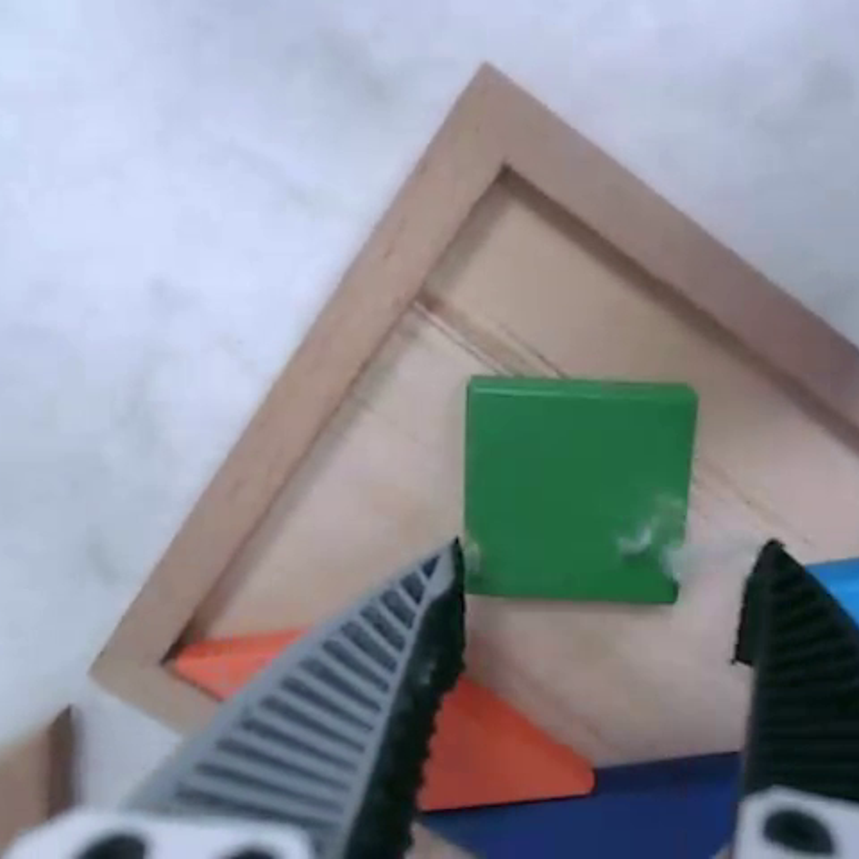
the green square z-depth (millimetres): 132
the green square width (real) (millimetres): 36
